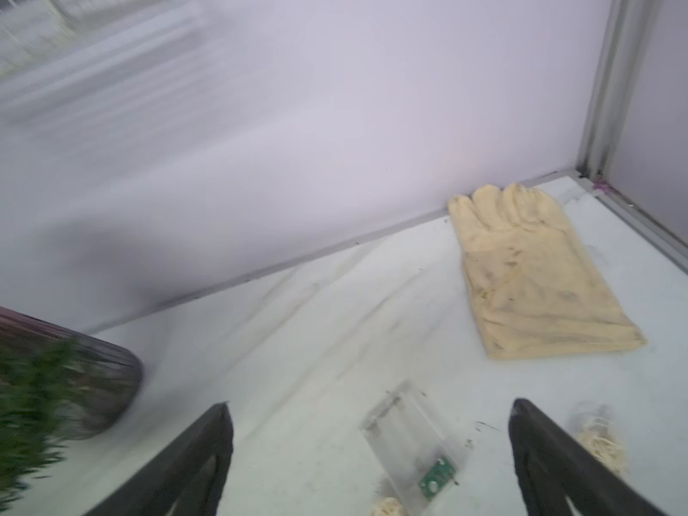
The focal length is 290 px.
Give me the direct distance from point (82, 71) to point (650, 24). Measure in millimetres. Somewhere around 625 millimetres.
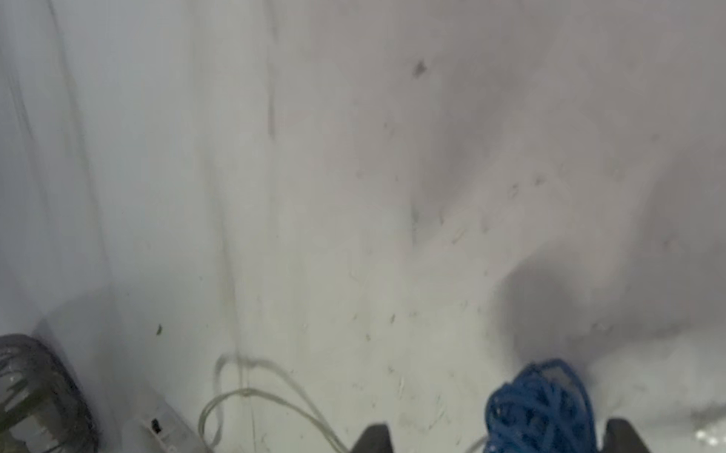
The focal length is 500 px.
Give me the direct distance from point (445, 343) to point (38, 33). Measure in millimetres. Somewhere around 205 millimetres.
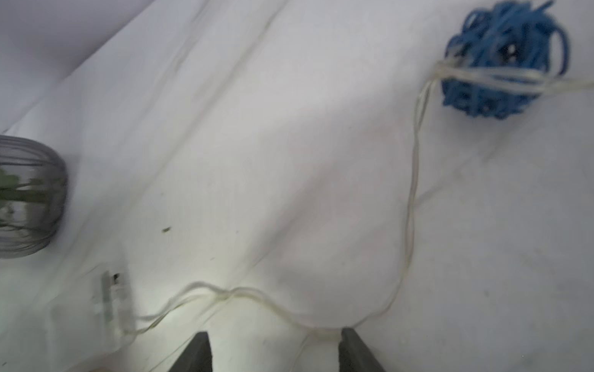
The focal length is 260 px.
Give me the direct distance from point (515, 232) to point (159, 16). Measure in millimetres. Somewhere around 250 millimetres.
